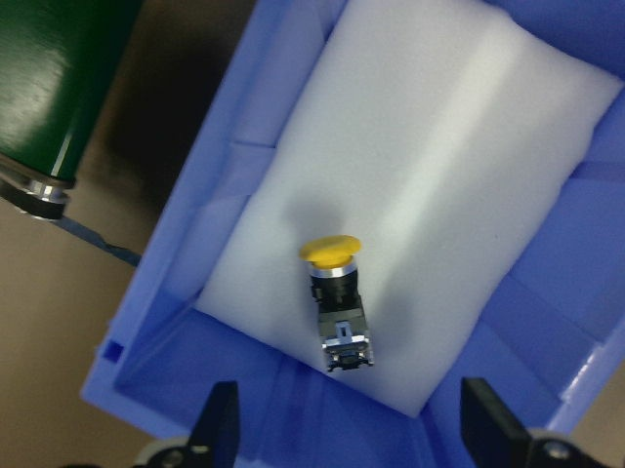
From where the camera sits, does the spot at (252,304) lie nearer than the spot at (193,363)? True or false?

False.

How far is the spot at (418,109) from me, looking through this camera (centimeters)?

28.7cm.

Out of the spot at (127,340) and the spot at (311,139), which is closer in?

The spot at (127,340).

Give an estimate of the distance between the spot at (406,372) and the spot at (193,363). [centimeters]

14.6cm.

